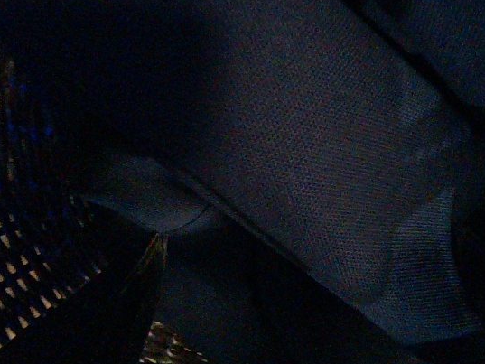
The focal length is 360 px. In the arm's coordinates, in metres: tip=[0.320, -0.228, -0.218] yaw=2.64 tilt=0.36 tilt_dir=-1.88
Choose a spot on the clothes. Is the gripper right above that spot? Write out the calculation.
Clothes: at (325, 163)
Where the gripper would land: (300, 238)
Error right in the picture ≈ 0.004 m
Error up in the picture ≈ 0.025 m
Picture right, in the arm's axes = (cos(yaw), sin(yaw)) = (cos(2.64), sin(2.64)) = (-0.877, 0.481)
Picture up, in the arm's axes = (-sin(yaw), cos(yaw)) = (-0.481, -0.877)
Move = error right · picture right + error up · picture up = 0.004 · (-0.877, 0.481) + 0.025 · (-0.481, -0.877) = (-0.016, -0.020) m
Target = tip + move = (0.320, -0.228) + (-0.016, -0.020) = (0.304, -0.248) m
Distance to move = √((-0.016)² + (-0.020)²) = 0.026 m
Lined up (within 0.02 m)? 0.026 ≥ 0.02, so no
